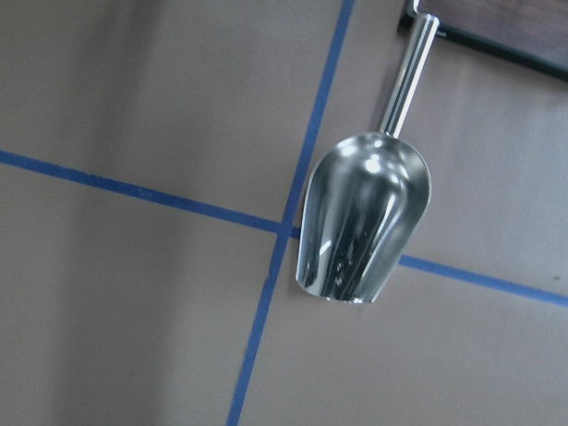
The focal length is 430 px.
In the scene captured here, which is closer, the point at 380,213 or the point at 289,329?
the point at 380,213

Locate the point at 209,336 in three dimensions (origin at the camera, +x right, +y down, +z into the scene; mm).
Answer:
(-63, 105, 362)

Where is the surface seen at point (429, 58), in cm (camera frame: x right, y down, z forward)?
(12.8, -13.6, 37.6)

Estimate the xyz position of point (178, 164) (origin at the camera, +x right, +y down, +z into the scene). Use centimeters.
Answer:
(-8.8, -4.0, 35.6)

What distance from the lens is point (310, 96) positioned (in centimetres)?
36.6

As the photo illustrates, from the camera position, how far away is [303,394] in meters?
0.372

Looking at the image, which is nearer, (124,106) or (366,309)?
(124,106)

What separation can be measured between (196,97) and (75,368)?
24.5 centimetres

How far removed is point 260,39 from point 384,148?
14.0 centimetres

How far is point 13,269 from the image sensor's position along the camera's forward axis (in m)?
0.343

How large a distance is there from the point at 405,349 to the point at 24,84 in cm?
39.1

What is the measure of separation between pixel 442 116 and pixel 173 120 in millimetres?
234

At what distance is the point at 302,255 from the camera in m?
0.354

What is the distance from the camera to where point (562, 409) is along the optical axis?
401 millimetres

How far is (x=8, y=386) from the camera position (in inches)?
13.58

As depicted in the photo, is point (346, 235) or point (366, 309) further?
point (366, 309)

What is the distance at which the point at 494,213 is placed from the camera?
38.7cm

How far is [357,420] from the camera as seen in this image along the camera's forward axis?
1.242 ft

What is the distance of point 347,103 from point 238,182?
0.381 feet

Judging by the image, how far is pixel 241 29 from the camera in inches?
14.10

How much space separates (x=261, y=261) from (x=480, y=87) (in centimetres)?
24.9
